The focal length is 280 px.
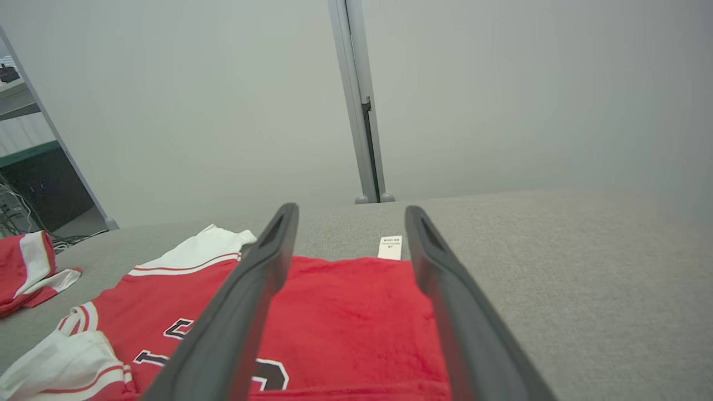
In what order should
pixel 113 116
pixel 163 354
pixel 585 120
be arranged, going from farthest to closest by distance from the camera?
pixel 113 116
pixel 585 120
pixel 163 354

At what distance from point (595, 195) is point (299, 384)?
1.463ft

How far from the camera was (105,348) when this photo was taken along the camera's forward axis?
22.5cm

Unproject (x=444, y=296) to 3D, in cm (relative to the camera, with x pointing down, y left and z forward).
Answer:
(2.6, -2.4, 7.1)

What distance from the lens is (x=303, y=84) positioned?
0.652m

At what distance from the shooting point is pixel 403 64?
1.962ft

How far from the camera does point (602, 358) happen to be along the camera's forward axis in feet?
0.588

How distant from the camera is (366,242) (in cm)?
34.6

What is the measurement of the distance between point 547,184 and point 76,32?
129.4cm

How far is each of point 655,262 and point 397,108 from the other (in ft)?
1.702

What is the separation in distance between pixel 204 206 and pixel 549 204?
3.012ft

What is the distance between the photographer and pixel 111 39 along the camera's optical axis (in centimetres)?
67.8

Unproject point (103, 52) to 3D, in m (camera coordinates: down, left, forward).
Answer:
(-0.391, 0.681, 0.697)

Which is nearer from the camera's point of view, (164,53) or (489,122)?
(489,122)

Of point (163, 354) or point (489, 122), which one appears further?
point (489, 122)

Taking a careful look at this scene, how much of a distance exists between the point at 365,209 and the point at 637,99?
24.81 inches

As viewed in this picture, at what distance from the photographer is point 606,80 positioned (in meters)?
0.540

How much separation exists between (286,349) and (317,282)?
0.241ft

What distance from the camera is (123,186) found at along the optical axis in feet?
2.969

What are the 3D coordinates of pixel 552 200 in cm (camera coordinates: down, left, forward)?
(0.5, -27.8, 37.6)

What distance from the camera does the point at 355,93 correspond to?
648mm

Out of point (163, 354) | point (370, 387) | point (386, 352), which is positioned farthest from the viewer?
point (163, 354)
